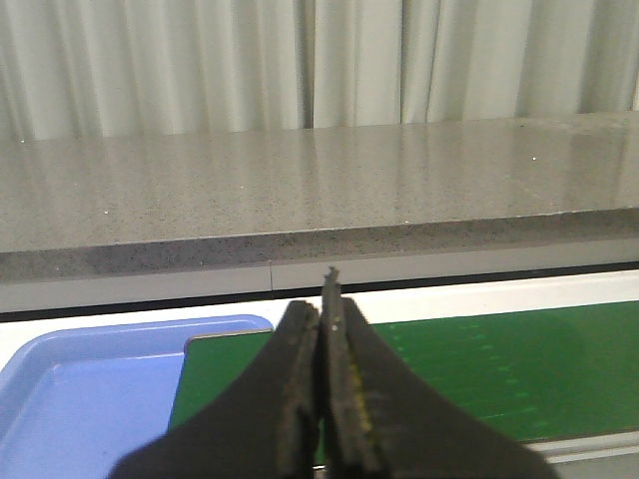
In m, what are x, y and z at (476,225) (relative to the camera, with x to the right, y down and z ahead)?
(0.199, 0.010, 0.625)

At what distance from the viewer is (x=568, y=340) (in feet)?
1.398

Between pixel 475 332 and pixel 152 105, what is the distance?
96.4 cm

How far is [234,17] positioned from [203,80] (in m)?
0.160

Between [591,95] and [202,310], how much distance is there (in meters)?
1.158

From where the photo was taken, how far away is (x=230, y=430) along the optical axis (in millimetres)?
63

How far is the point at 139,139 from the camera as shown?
3.756 ft

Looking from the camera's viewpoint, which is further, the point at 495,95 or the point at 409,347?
the point at 495,95

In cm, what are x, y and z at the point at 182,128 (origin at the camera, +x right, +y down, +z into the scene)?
(-33.1, -21.4, 117.8)

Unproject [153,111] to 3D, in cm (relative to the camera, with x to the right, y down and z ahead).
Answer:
(-39.5, -25.1, 116.3)

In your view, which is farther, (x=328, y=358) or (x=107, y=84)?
(x=107, y=84)

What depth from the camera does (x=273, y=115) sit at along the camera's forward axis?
1.208m

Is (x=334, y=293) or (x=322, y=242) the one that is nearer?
(x=334, y=293)

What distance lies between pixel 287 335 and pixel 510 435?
1.013 ft

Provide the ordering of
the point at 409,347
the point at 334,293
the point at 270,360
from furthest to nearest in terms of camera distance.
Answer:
the point at 409,347 → the point at 334,293 → the point at 270,360

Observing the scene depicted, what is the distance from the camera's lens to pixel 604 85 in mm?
1264

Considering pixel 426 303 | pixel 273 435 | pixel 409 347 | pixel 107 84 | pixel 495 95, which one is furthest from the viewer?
pixel 495 95

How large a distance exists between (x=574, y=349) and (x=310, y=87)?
928 millimetres

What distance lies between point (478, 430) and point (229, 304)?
1.965ft

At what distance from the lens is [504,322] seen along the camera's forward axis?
0.457 metres

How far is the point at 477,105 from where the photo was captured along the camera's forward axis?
125.3cm

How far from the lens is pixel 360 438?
0.065 meters

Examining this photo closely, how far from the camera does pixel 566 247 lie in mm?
656
